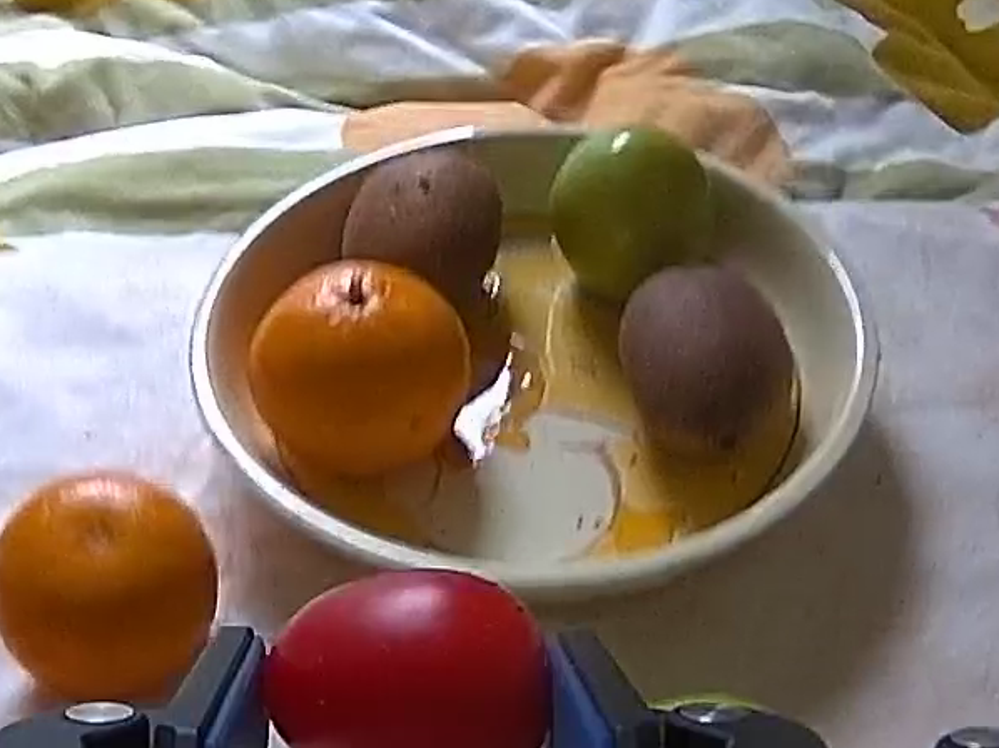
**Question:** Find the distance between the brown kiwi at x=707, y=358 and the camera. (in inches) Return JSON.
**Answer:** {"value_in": 13.4}

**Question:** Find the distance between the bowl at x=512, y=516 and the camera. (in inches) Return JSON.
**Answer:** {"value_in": 13.7}

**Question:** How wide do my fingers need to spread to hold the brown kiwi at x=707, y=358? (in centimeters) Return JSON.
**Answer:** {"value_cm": 4.8}

